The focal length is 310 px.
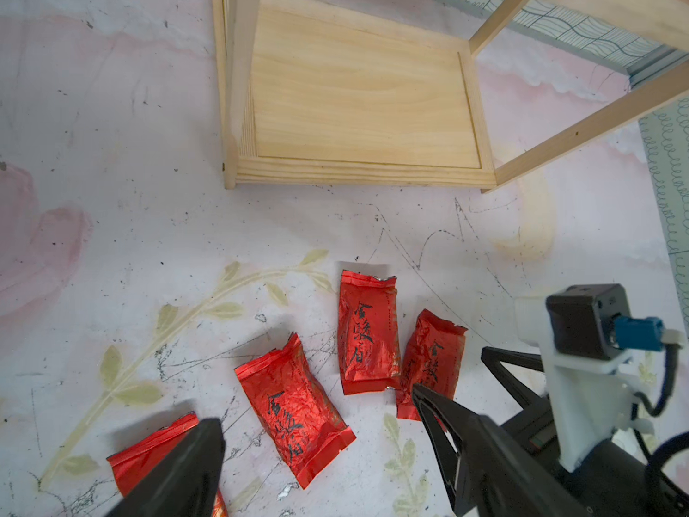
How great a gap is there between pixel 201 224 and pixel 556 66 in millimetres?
581

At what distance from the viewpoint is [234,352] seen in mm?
253

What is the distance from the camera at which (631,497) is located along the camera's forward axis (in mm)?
158

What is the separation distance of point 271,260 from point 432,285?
0.564ft

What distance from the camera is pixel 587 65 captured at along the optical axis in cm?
53.5

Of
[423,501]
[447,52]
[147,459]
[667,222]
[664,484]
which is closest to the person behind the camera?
[664,484]

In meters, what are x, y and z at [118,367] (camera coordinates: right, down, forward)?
(-0.162, 0.073, 0.222)

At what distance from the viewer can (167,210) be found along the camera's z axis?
252mm

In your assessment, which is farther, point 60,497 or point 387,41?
point 387,41

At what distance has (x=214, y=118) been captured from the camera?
0.280 metres

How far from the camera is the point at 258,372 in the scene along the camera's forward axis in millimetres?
241

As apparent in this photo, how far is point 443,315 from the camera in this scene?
1.099 ft

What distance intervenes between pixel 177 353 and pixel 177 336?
12 mm

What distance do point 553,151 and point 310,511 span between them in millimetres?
375

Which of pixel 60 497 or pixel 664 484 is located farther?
pixel 60 497

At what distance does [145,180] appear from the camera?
0.250 meters

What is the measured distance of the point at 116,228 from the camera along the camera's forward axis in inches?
9.32

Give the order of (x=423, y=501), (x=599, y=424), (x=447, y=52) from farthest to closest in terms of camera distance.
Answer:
(x=447, y=52) → (x=423, y=501) → (x=599, y=424)

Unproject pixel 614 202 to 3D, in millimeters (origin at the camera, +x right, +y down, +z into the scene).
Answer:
(428, -83, 492)

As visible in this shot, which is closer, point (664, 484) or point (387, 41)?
point (664, 484)

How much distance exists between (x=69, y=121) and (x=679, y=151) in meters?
0.897

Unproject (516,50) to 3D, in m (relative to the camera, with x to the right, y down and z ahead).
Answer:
(0.258, -0.292, 0.467)

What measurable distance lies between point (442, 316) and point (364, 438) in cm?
13.9
